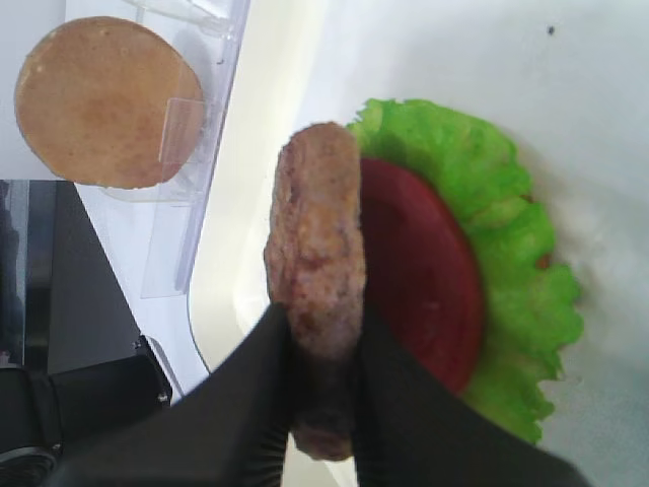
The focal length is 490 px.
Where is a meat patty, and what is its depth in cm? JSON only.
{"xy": [314, 258], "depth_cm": 9.9}
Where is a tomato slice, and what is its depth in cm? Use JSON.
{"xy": [424, 288], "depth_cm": 13.4}
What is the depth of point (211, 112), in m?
0.294
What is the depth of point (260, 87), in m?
0.230
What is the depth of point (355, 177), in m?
0.108
